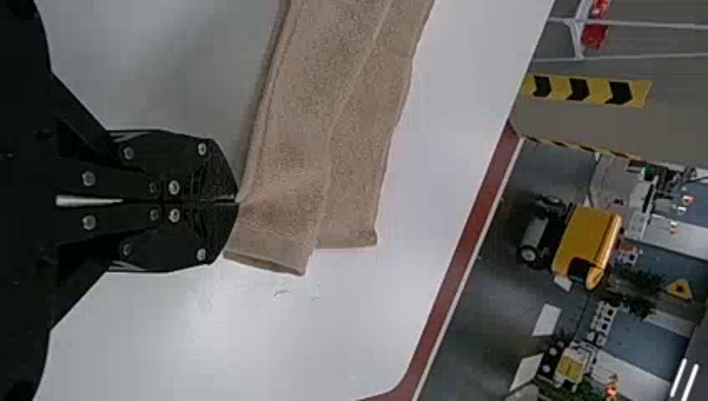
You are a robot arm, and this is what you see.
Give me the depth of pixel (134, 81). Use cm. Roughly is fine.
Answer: Somewhere near 21 centimeters.
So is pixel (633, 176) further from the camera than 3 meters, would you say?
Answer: yes
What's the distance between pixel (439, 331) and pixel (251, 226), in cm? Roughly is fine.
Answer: It comes to 291 centimeters.
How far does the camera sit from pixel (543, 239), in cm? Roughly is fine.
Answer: Maybe 373 centimeters.
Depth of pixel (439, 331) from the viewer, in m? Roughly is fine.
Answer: It's about 2.90 meters away.
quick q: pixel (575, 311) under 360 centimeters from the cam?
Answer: no
